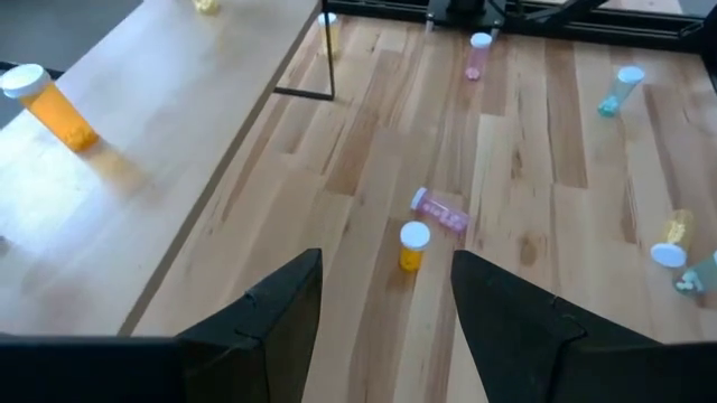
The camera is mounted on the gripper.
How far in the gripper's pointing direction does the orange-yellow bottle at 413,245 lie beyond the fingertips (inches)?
Measured along the approach axis, the fingertips are short of the orange-yellow bottle at 413,245 by 7.9 in.
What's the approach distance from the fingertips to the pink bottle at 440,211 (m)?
Counting only the direction the gripper points, the pink bottle at 440,211 is ahead of the jaw tips by 0.283 m.
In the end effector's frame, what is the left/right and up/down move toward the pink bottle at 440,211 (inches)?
The alignment correction needed for the pink bottle at 440,211 in the gripper's own frame is 3.1 in right and 3.5 in down.
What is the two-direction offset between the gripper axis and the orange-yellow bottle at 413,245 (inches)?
To line the gripper up with the orange-yellow bottle at 413,245 in its own frame, it should move 1.4 in right and 3.6 in down.
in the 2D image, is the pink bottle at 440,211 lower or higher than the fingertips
In the 2D image, the pink bottle at 440,211 appears higher than the fingertips.
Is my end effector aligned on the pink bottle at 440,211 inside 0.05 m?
No.
